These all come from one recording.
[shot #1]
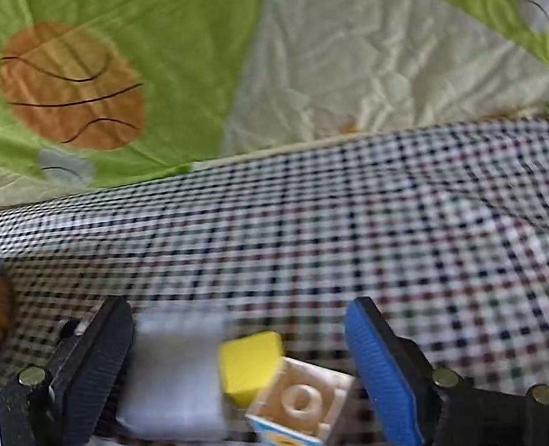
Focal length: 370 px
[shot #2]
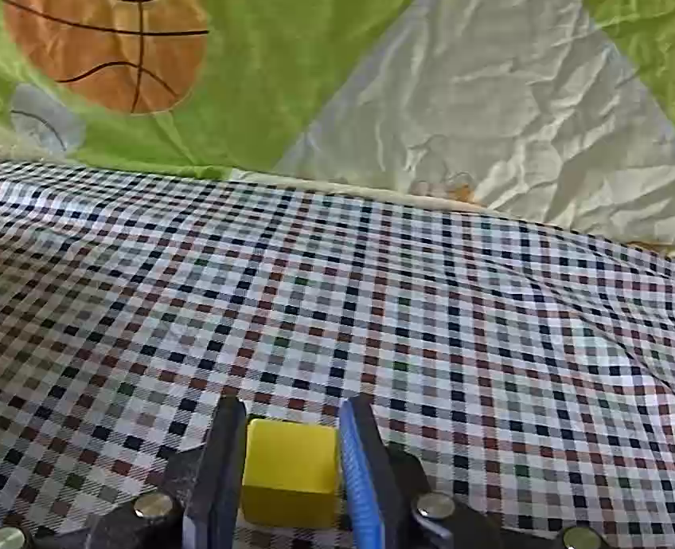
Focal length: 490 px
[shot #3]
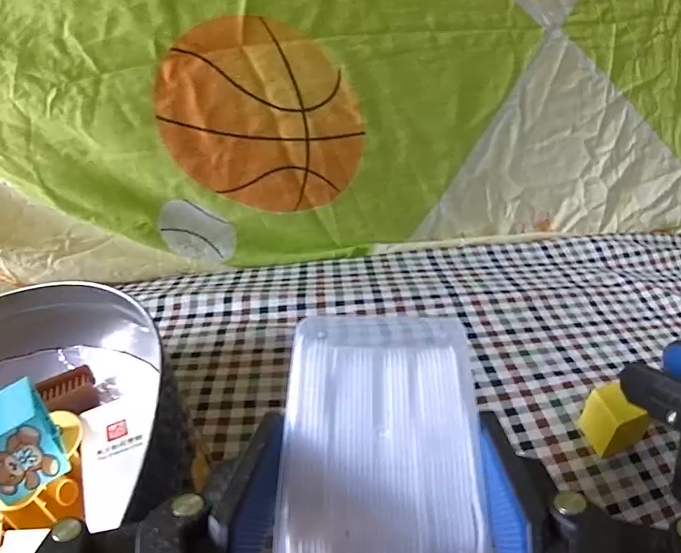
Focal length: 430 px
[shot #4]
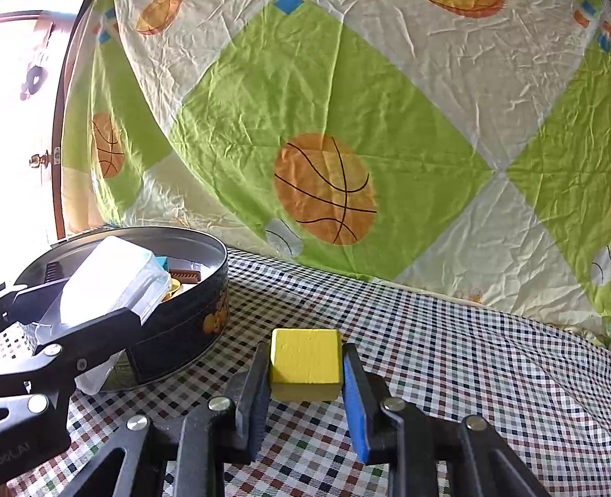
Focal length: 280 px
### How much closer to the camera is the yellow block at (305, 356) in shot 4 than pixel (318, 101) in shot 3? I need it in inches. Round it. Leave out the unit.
8

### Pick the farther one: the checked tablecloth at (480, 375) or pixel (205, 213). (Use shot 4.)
pixel (205, 213)

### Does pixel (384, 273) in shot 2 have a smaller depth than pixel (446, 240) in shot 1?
No

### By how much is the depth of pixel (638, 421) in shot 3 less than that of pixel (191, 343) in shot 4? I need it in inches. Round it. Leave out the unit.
2

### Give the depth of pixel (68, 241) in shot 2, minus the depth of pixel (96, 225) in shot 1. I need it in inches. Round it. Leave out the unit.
-3

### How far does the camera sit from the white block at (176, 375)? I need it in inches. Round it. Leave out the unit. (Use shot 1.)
7

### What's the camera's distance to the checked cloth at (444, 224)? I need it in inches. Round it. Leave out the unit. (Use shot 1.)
10

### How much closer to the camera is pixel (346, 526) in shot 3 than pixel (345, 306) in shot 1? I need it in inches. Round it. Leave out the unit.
5

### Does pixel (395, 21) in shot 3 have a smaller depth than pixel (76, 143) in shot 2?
Yes

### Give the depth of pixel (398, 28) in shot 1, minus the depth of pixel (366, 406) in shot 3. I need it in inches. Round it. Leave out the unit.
7

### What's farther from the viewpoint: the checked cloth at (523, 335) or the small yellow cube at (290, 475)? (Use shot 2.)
checked cloth

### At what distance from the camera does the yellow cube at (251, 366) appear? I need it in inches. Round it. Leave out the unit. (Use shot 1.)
7

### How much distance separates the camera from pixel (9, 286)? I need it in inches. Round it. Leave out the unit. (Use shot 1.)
11

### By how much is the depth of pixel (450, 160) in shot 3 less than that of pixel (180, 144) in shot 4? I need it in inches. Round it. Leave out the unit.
4

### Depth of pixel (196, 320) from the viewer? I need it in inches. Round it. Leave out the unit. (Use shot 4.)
8

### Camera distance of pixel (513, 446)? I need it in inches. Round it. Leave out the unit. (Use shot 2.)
8

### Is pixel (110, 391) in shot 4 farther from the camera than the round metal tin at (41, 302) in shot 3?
No

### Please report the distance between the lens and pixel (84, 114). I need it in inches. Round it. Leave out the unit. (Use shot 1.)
13

